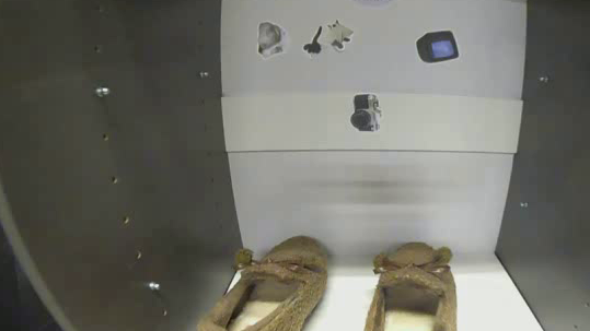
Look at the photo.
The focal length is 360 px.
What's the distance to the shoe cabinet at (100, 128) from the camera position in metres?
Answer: 0.213
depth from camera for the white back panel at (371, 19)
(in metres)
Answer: 0.368
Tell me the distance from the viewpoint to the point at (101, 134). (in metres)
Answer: 0.214
